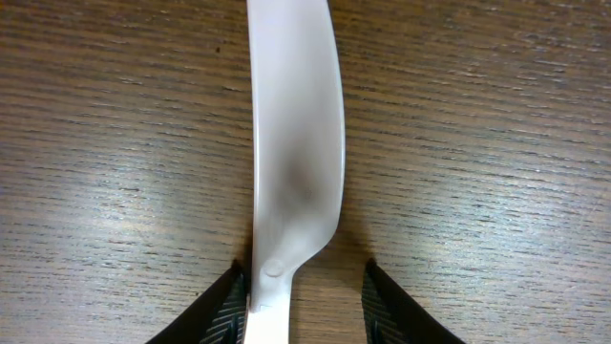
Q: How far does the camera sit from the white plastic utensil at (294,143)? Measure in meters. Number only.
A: 0.075
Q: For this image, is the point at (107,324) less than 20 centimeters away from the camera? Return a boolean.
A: true
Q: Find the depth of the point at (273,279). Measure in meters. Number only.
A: 0.094
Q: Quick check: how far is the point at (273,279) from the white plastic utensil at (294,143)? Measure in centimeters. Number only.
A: 4.4
